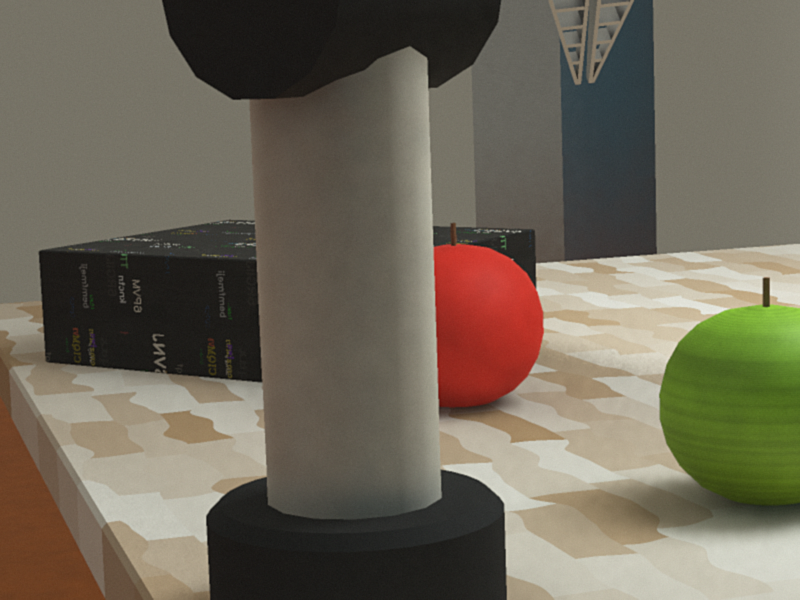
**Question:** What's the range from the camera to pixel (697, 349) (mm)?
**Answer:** 608 millimetres.

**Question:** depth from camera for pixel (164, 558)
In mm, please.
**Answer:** 583 millimetres.

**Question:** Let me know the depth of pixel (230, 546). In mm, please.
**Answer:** 489 millimetres.

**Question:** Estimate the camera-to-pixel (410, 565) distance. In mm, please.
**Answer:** 476 millimetres.

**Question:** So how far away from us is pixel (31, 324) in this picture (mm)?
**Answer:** 1102 millimetres.

